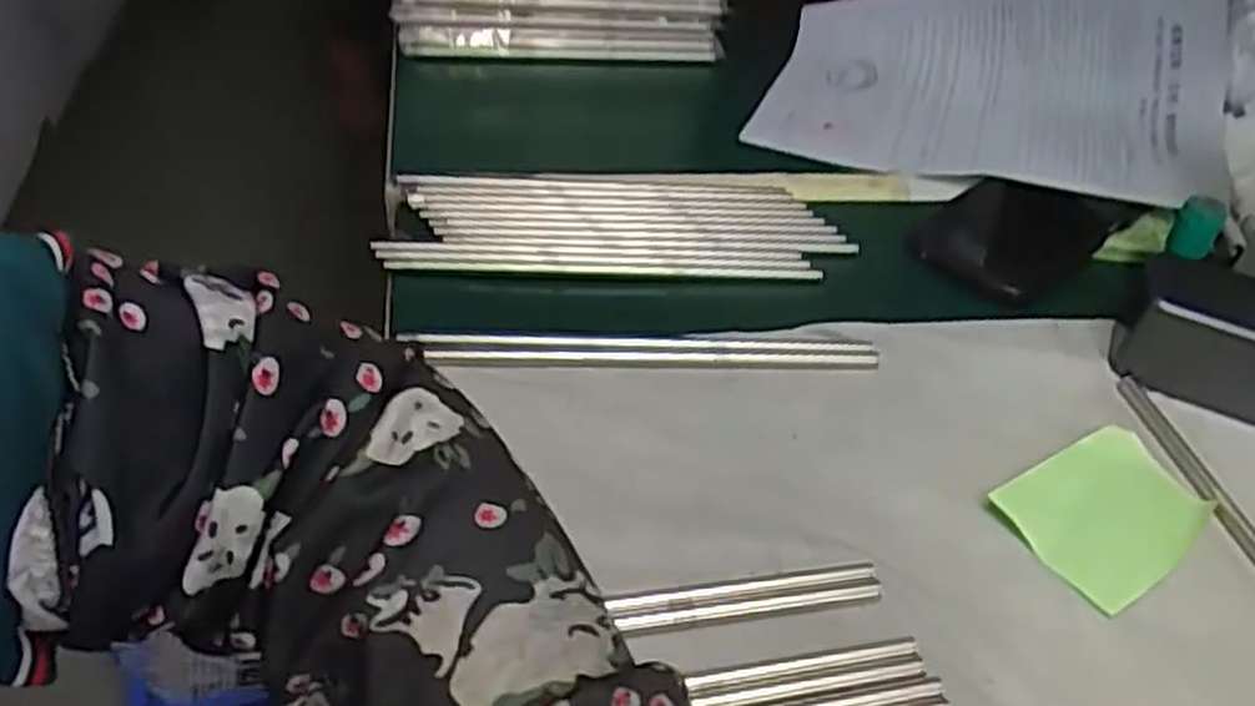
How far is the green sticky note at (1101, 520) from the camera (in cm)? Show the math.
Edge pixels: (1039, 462), (1168, 574)
Real size ≈ 7.2 cm
Size in the image = sqrt((1168 - 1039)^2 + (574 - 462)^2) = 171 px
Focal length ≈ 980 px
Distance = focal length * real size / size in the image = 980 * 7.2 / 171 = 41.3 cm
